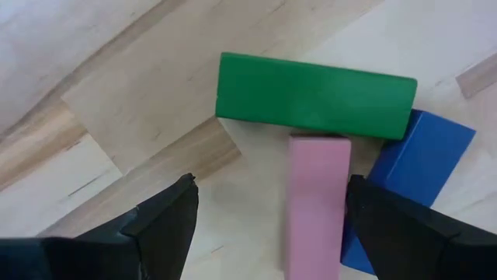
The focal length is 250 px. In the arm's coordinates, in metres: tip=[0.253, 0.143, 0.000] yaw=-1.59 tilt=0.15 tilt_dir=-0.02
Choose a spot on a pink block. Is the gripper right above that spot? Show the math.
Pink block: at (320, 155)
Spot straight below the gripper: (272, 179)
Gap right in the image: about 0.018 m
Gap up in the image: about 0.015 m
Image right, in the arm's axes = (cos(yaw), sin(yaw)) = (cos(-1.59), sin(-1.59)) = (-0.019, -1.000)
Image up, in the arm's axes = (-sin(yaw), cos(yaw)) = (1.000, -0.019)
Move = gap right * image right + gap up * image up = 0.018 * (-0.019, -1.000) + 0.015 * (1.000, -0.019) = (0.015, -0.018) m
Target = tip + move = (0.253, 0.143) + (0.015, -0.018) = (0.268, 0.125) m
Length of the move = sqrt(0.015^2 + (-0.018)^2) = 0.023 m
Lined up (within 0.02 m)? 0.023 >= 0.02, so no
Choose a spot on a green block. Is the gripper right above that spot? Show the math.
Green block: at (304, 96)
Spot straight below the gripper: (272, 179)
Gap right in the image: about 0.010 m
Gap up in the image: about 0.038 m
Image right, in the arm's axes = (cos(yaw), sin(yaw)) = (cos(-1.59), sin(-1.59)) = (-0.019, -1.000)
Image up, in the arm's axes = (-sin(yaw), cos(yaw)) = (1.000, -0.019)
Move = gap right * image right + gap up * image up = 0.010 * (-0.019, -1.000) + 0.038 * (1.000, -0.019) = (0.038, -0.011) m
Target = tip + move = (0.253, 0.143) + (0.038, -0.011) = (0.291, 0.132) m
Length of the move = sqrt(0.038^2 + (-0.011)^2) = 0.040 m
Lined up (within 0.02 m)? 0.040 >= 0.02, so no
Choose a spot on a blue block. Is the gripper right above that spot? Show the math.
Blue block: at (416, 162)
Spot straight below the gripper: (272, 179)
Gap right in the image: about 0.057 m
Gap up in the image: about 0.013 m
Image right, in the arm's axes = (cos(yaw), sin(yaw)) = (cos(-1.59), sin(-1.59)) = (-0.019, -1.000)
Image up, in the arm's axes = (-sin(yaw), cos(yaw)) = (1.000, -0.019)
Move = gap right * image right + gap up * image up = 0.057 * (-0.019, -1.000) + 0.013 * (1.000, -0.019) = (0.012, -0.057) m
Target = tip + move = (0.253, 0.143) + (0.012, -0.057) = (0.265, 0.086) m
Length of the move = sqrt(0.012^2 + (-0.057)^2) = 0.058 m
Lined up (within 0.02 m)? 0.058 >= 0.02, so no
